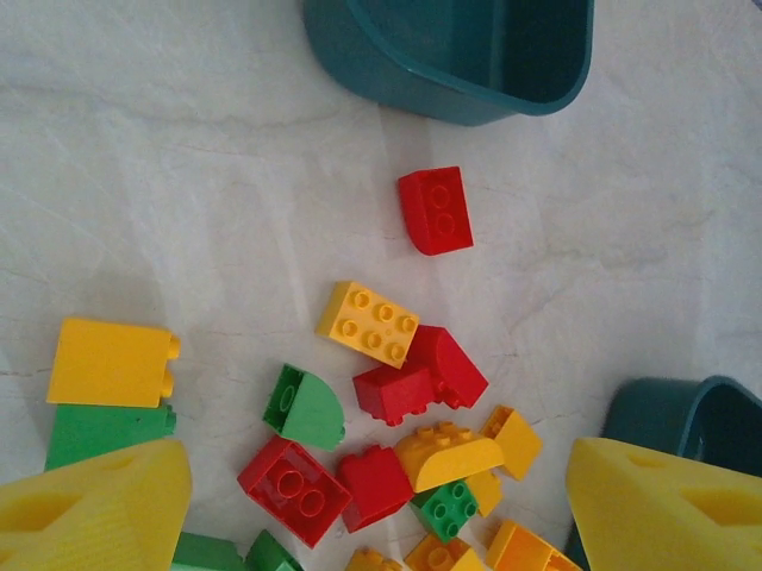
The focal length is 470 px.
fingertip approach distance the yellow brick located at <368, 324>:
14.5 cm
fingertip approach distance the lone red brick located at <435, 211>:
18.9 cm
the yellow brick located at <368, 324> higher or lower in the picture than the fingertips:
higher
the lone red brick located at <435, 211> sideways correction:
3.4 cm right
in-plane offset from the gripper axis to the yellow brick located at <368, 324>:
0.3 cm left, 5.3 cm down
